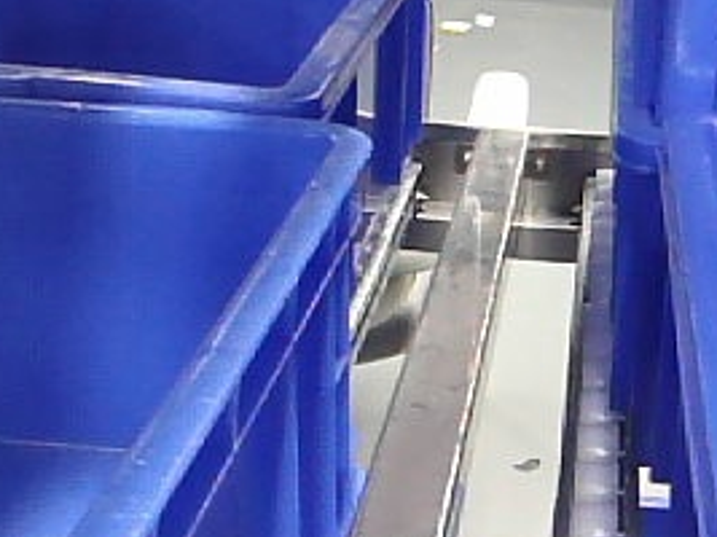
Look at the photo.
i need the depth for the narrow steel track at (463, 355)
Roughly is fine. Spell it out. six hundred eighty-three millimetres
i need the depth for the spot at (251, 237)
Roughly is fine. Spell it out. five hundred sixty millimetres
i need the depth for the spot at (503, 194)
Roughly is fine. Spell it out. nine hundred forty millimetres
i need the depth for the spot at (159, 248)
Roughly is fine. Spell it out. five hundred sixty-eight millimetres
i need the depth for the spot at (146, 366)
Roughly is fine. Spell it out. five hundred ninety-two millimetres
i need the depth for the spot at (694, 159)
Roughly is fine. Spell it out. four hundred seventy-seven millimetres
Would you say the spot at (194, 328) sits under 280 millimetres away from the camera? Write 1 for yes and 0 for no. 0
